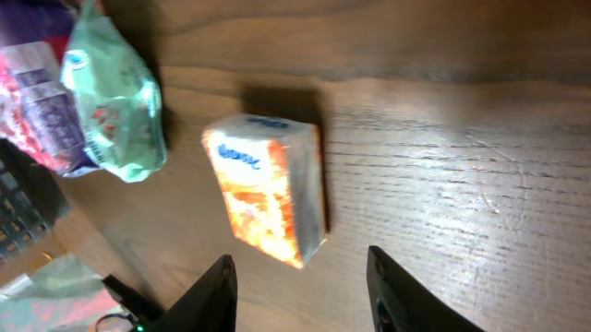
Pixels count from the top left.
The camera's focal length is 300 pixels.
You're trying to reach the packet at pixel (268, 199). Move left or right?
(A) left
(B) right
A
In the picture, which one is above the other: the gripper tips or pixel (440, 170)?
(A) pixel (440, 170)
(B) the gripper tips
A
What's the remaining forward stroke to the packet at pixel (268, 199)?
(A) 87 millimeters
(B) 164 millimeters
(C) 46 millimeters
C
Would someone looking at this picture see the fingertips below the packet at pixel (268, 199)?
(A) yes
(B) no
A
